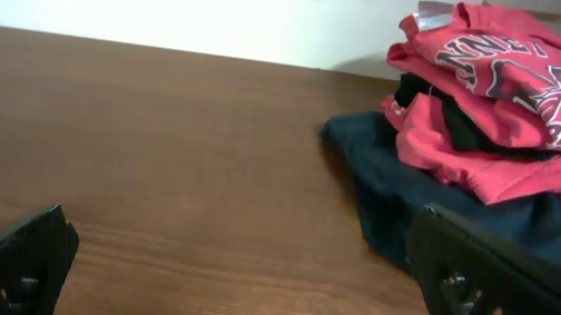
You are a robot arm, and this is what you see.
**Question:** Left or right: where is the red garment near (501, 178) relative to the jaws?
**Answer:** right

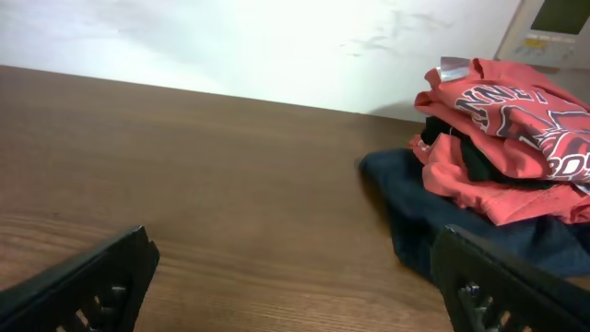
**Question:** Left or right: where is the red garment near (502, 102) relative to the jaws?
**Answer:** right

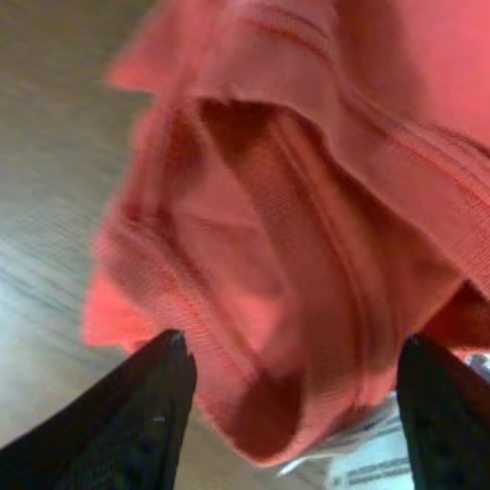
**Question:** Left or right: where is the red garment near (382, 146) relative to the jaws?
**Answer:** right

